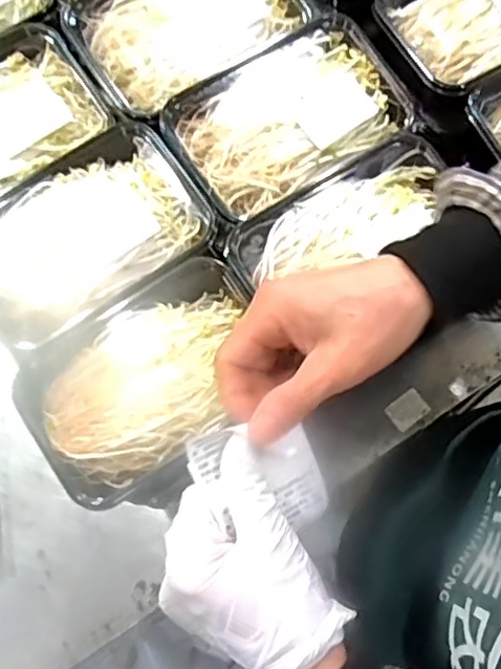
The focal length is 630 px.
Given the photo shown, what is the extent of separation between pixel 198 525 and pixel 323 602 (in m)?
0.07

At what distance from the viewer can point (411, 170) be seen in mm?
504

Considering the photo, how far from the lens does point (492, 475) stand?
0.33 m

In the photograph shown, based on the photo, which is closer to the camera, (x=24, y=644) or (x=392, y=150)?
(x=392, y=150)

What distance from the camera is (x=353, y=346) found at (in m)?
0.29

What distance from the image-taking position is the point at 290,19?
22.55 inches

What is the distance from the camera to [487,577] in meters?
0.28

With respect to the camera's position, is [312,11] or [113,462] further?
[312,11]

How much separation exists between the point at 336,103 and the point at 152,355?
0.830ft

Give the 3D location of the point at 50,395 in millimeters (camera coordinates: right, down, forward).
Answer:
(-142, 48, 474)

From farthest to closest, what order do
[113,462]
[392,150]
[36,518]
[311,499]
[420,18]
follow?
[36,518] > [420,18] > [392,150] > [113,462] > [311,499]

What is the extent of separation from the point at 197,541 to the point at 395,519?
0.29 metres

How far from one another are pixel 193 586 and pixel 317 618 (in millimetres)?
59

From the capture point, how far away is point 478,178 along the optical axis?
312mm

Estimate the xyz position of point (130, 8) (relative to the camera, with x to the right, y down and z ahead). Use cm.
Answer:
(-9.3, -26.1, 57.3)

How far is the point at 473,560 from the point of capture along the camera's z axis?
1.005 feet

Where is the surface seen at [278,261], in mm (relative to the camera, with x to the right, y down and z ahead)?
(24, -51, 486)

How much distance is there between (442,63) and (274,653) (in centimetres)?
48.2

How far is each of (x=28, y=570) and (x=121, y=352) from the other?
28.4cm

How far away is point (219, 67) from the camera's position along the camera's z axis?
21.83 inches

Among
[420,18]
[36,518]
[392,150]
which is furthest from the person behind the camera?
[36,518]

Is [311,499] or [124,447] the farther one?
[124,447]
